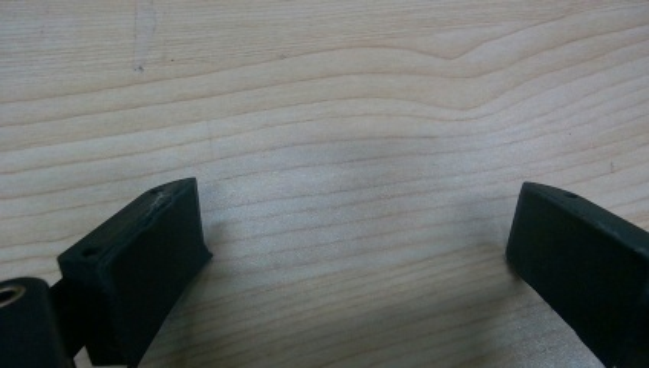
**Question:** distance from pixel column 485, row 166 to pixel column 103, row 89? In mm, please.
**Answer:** 141

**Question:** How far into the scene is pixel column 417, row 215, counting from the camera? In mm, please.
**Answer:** 103

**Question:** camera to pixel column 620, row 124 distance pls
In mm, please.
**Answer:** 118

